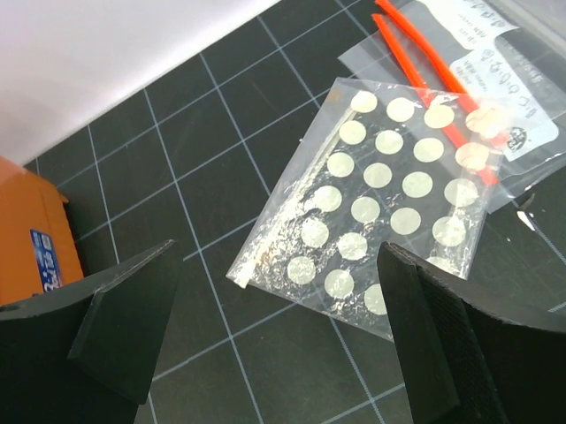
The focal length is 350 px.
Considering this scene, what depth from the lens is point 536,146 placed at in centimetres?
33.4

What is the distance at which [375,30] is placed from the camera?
0.445 meters

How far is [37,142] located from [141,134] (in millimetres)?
196

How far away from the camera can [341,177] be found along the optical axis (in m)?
0.388

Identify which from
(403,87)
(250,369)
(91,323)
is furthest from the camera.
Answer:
(403,87)

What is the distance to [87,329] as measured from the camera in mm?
79

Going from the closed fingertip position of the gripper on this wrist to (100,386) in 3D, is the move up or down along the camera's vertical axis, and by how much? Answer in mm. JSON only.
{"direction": "down", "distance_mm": 26}

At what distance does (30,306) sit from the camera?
72mm

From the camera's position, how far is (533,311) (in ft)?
0.274

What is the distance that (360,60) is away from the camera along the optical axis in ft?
1.427

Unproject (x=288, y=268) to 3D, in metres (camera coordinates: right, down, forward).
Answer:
(0.005, 0.061, 0.369)

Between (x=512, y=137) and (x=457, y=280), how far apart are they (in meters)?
0.307

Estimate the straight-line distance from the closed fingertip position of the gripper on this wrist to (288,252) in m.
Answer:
0.228

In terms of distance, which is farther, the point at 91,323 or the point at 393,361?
the point at 393,361

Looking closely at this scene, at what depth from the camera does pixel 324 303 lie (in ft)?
1.137

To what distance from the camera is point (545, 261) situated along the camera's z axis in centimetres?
30.3

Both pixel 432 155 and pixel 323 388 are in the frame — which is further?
pixel 432 155

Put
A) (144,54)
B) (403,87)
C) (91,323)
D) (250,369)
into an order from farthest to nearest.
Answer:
(144,54) > (403,87) > (250,369) > (91,323)

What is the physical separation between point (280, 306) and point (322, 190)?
0.439ft

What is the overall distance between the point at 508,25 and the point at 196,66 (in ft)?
1.336

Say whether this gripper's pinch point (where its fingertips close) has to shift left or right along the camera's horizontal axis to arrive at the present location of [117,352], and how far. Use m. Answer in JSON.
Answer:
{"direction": "left", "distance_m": 0.043}

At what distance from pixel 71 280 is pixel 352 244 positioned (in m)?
0.315

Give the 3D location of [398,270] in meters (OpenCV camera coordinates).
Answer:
(0.041, 0.021, 0.125)

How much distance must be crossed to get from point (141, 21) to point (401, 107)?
1.217 ft

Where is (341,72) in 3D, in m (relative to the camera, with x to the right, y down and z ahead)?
(0.073, -0.176, 0.437)

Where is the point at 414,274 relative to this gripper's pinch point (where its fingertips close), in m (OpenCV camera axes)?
(0.045, 0.002, -0.038)
